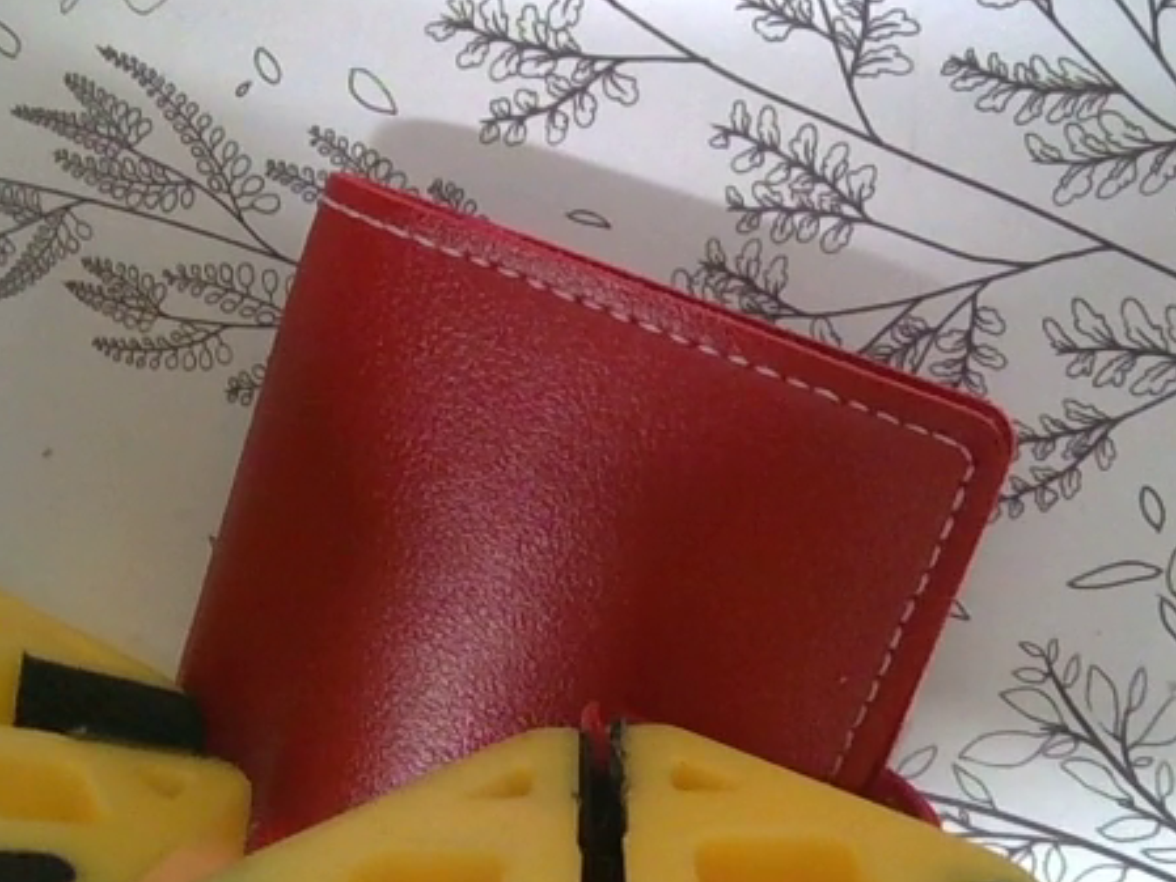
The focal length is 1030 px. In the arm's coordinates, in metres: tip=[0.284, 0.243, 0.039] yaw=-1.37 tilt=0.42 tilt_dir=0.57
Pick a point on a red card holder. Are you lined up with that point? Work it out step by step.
Red card holder: at (546, 485)
Where the gripper would land: (611, 742)
Offset right in the image ≈ -0.007 m
Offset up in the image ≈ 0.026 m
Image right, in the arm's axes = (cos(yaw), sin(yaw)) = (cos(-1.37), sin(-1.37)) = (0.199, -0.980)
Image up, in the arm's axes = (-sin(yaw), cos(yaw)) = (0.980, 0.199)
Move = offset right × image right + offset up × image up = -0.007 × (0.199, -0.980) + 0.026 × (0.980, 0.199) = (0.024, 0.012) m
Target = tip + move = (0.284, 0.243) + (0.024, 0.012) = (0.308, 0.255) m
Distance to move = √(0.024² + 0.012²) = 0.027 m
Lined up (within 0.02 m)? 0.027 ≥ 0.02, so no
